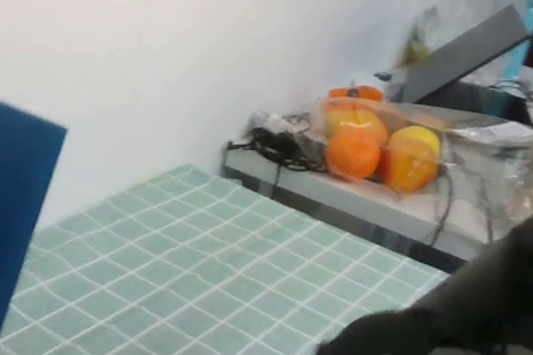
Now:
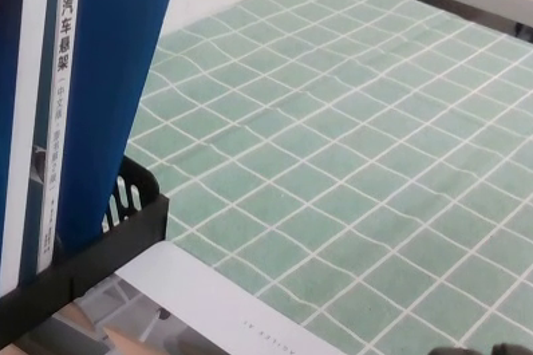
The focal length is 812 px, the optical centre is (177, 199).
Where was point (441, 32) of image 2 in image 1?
[291, 231]
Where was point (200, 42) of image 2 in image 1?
[70, 239]
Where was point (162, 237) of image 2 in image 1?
out of view
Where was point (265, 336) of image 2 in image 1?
out of view
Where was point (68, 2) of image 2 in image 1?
out of view
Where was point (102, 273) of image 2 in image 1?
out of view
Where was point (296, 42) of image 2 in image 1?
[162, 239]
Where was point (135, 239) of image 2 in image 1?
out of view
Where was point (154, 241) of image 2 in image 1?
out of view
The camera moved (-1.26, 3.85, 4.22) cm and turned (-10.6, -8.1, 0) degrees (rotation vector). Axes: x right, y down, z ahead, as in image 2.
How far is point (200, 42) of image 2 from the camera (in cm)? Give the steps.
Match in image 1: (70, 239)
Lens distortion: small
Without the rotation = (70, 239) rotated by (10.6, 8.1, 0) degrees = (185, 88)
Shift in y = 88 - 42 = 46 px
Pixels from centre = 88 - 199 = -111 px
Depth = (focal length * move down - pixels from centre * move ahead) / shift = (812 * 3.85 - (-111) * 4.22) / 46 = (3126.2 - (-468.42)) / 46 = 3594.62 / 46 = 78.1 cm
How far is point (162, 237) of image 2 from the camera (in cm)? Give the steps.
Match in image 1: out of view, so can't triangulate
Depth ~ 53.1 cm
